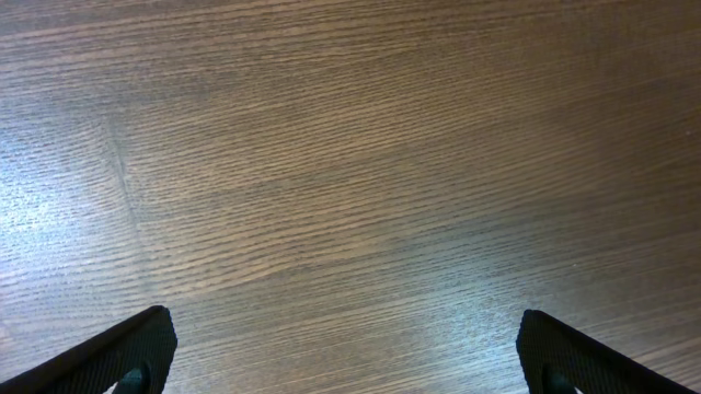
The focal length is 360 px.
Operator: Guess how far pixel [77, 29] is from the lens. In inches, please.
Robot: 6.8 inches from the camera.
Operator: How far away from the viewer does pixel [543, 99] sit (inches)?
Robot: It's about 8.2 inches away.
Operator: Depth-wise, pixel [149, 289] or pixel [636, 248]: which comes first?
Robot: That would be pixel [149, 289].
Operator: What is the distance between the camera and pixel [634, 50] (inches)?
Robot: 8.4 inches.
